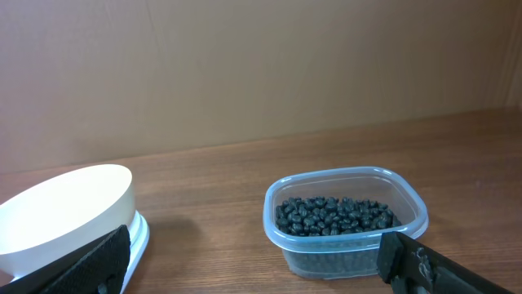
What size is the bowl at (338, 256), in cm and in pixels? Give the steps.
Actual size ≈ 15.2 cm
Edges: (265, 231), (427, 213)
Size in pixels = √((427 - 265)² + (231 - 213)²) = 163 px
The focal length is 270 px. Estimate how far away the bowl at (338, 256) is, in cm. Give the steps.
Depth = focal length · actual size / size in pixels = 270 · 15.2 / 163 = 25.2 cm
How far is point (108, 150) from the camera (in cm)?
66.6
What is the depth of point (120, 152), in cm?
66.8
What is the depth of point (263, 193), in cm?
43.6
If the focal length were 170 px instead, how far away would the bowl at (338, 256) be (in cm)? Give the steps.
Depth = focal length · actual size / size in pixels = 170 · 15.2 / 163 = 15.9 cm
